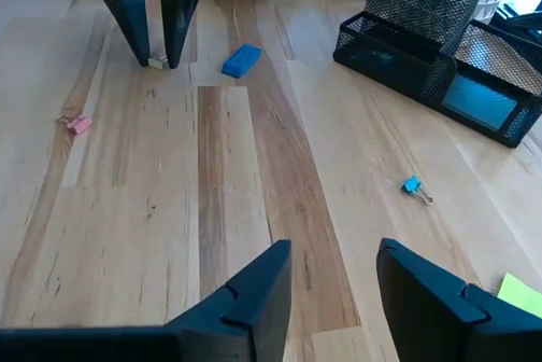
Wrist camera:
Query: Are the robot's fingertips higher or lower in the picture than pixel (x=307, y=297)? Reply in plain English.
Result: In the picture, the robot's fingertips appear higher than pixel (x=307, y=297).
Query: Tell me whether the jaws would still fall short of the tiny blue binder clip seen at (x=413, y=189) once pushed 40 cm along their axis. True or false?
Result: False.
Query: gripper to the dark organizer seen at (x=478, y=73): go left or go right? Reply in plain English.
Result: Relative to my fingers, the dark organizer seen at (x=478, y=73) is on my right.
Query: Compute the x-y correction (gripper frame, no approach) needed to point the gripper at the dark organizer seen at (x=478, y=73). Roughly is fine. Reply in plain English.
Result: The in-plane displacement from the gripper axis to the dark organizer seen at (x=478, y=73) amounts to 18 cm right and 4 cm up.
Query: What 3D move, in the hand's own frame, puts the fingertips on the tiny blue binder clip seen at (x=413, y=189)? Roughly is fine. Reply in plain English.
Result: The hand-frame displacement from the fingertips to the tiny blue binder clip seen at (x=413, y=189) is 7 cm right, 3 cm down and 16 cm forward.
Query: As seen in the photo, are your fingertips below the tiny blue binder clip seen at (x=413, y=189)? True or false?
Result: True.
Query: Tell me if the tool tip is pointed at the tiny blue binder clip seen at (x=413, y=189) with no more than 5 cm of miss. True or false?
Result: False.
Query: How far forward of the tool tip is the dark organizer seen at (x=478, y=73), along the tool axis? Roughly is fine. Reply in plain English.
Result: Along the gripper's pointing direction, the dark organizer seen at (x=478, y=73) lies ahead of the fingertips by 32 cm.
